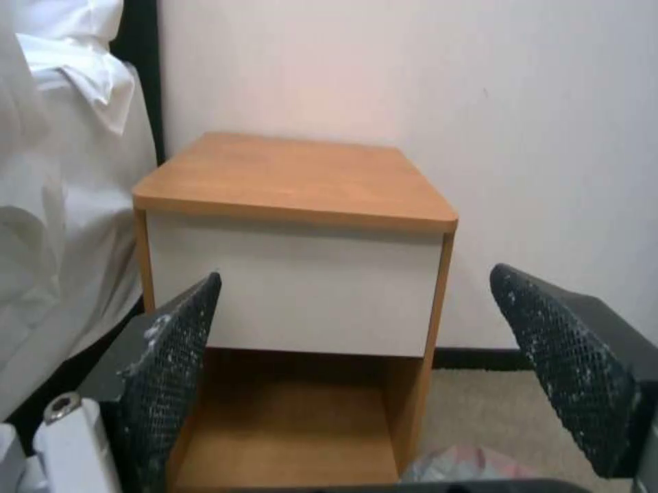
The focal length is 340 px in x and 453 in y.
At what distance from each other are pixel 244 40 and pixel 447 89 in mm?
417

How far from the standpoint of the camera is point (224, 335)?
1.519 ft

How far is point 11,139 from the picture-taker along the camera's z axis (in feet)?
0.67

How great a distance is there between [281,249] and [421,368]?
253 mm

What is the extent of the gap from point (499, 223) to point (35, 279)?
83.6cm

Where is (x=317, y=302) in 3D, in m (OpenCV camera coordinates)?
(-0.015, 0.051, 0.456)

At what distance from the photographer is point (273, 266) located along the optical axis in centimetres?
43.6

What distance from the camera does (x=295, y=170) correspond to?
0.52 metres

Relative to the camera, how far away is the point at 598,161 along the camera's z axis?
75.9cm

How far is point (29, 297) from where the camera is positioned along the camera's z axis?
0.25 metres

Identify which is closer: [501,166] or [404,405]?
[404,405]

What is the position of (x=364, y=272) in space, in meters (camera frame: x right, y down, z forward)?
(0.047, 0.020, 0.445)

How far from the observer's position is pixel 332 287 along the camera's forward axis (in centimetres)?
45.0

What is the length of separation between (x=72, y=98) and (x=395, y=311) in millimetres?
461

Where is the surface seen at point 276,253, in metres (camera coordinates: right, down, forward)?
(-0.067, 0.002, 0.431)

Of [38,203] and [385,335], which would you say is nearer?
[38,203]

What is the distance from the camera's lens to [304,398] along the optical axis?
0.69 m

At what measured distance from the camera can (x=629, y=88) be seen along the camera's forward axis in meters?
0.71

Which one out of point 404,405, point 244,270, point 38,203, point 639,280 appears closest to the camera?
point 38,203

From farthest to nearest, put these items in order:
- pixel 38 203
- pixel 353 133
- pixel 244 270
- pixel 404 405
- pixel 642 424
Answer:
1. pixel 353 133
2. pixel 404 405
3. pixel 244 270
4. pixel 38 203
5. pixel 642 424

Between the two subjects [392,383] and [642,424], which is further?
[392,383]

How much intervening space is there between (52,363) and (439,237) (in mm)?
452

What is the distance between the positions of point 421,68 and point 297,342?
0.49m
